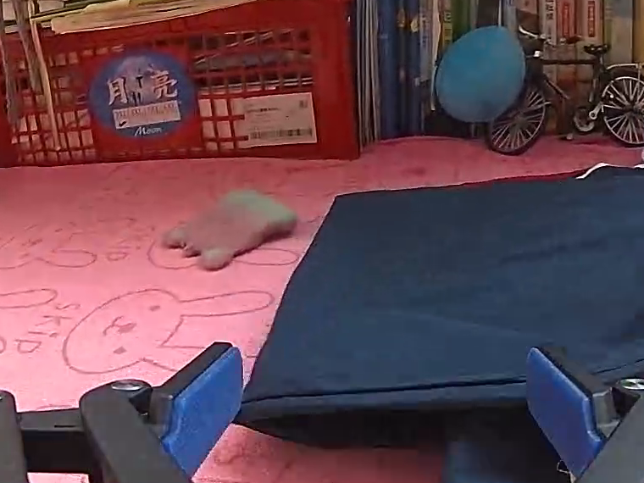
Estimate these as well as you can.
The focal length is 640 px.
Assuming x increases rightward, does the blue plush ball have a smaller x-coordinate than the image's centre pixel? no
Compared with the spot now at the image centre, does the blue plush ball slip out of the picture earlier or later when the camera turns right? later
